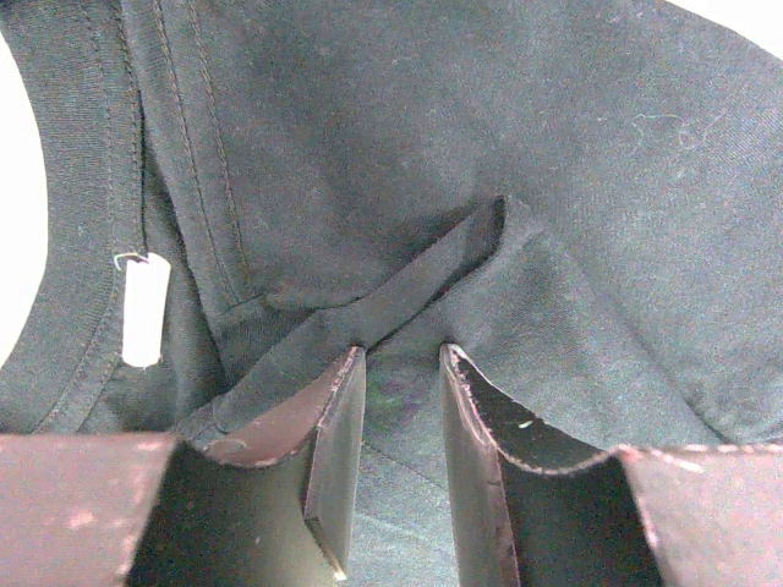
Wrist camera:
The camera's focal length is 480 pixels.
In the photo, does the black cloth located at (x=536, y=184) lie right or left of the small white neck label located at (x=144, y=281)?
Right.
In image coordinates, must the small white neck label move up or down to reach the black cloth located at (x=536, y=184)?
Up.
